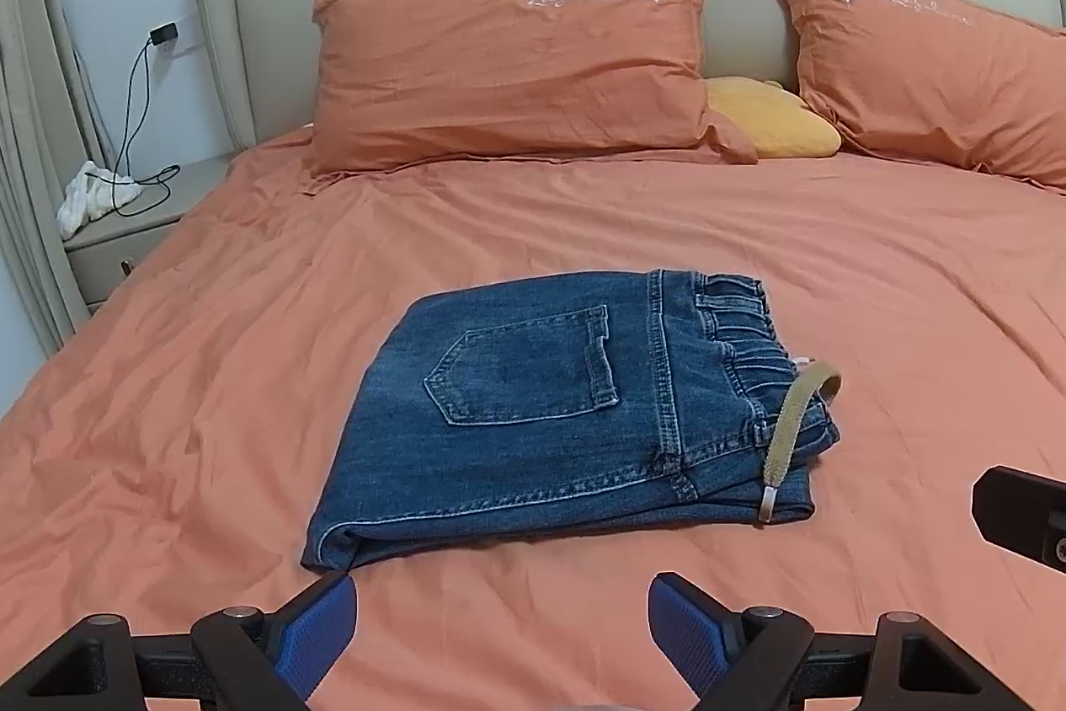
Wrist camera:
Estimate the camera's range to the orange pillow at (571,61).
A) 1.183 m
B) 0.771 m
B) 0.771 m
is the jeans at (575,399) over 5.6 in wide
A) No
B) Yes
B) Yes
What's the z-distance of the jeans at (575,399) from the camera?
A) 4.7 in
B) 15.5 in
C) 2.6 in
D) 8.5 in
B) 15.5 in
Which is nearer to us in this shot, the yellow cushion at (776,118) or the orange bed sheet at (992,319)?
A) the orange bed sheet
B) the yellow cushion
A) the orange bed sheet
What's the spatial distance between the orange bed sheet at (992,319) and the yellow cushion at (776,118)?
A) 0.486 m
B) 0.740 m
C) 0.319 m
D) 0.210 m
A) 0.486 m
